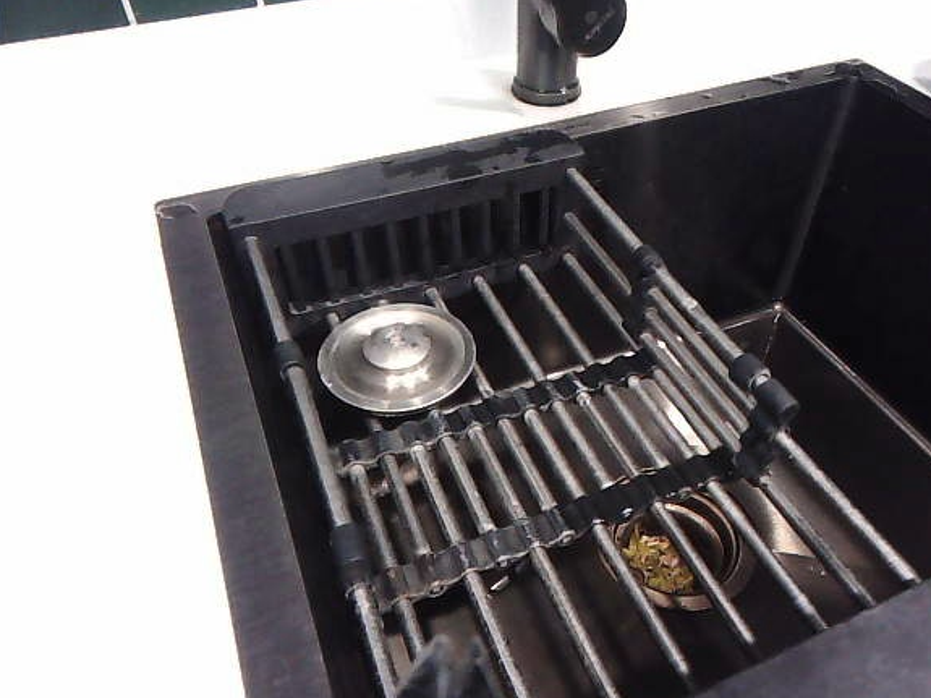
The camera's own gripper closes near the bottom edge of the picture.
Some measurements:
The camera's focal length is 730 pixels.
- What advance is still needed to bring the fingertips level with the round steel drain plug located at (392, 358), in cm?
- About 28.8 cm.
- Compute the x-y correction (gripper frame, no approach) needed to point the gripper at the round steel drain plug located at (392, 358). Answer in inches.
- 2.6 in to the left, 4.2 in down.
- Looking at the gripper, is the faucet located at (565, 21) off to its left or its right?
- Right.
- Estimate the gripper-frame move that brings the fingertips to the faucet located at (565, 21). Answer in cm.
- 2.7 cm to the right, 5.2 cm up, 39.6 cm forward.
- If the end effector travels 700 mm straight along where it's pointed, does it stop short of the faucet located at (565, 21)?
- No.
